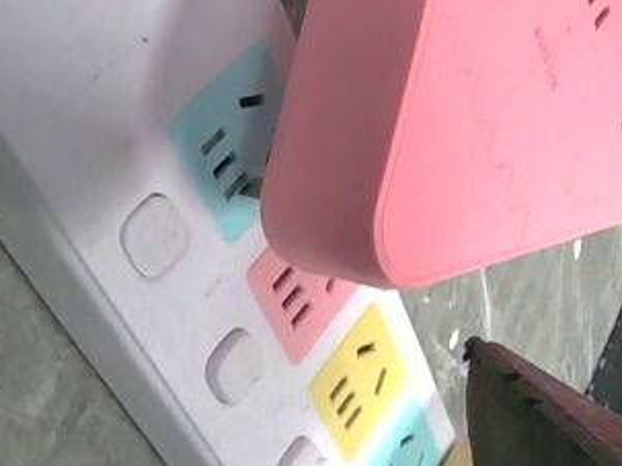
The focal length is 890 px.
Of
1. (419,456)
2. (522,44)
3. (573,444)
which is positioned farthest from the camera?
(419,456)

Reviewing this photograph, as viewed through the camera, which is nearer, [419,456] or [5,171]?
[5,171]

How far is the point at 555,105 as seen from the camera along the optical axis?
0.640 ft

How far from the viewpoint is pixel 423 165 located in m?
0.166

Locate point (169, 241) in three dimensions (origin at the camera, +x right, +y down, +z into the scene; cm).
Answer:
(-3.0, 0.2, 18.7)

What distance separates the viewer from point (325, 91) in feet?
0.549

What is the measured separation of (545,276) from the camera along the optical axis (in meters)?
0.398

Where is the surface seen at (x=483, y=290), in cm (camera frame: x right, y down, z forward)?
(6.8, 2.3, 35.8)

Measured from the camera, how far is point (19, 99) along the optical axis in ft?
0.508

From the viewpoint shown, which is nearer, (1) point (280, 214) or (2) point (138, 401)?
(1) point (280, 214)

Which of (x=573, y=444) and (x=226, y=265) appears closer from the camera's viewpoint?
(x=573, y=444)

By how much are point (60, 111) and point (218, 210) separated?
0.047 meters

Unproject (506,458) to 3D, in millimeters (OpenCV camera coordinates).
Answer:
(27, 32, 125)

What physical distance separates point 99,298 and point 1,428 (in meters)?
0.045

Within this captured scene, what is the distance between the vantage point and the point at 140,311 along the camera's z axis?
18.5 cm

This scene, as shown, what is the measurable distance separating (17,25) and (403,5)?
6.9 cm

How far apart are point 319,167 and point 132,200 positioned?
0.130 feet

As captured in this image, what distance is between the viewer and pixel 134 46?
0.172m

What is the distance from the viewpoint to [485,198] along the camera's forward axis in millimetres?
181

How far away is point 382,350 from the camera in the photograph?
254 mm

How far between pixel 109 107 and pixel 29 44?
0.068 ft

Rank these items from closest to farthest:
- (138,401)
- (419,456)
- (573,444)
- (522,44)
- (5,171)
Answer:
(573,444) → (5,171) → (522,44) → (138,401) → (419,456)

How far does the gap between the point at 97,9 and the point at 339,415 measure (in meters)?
0.130
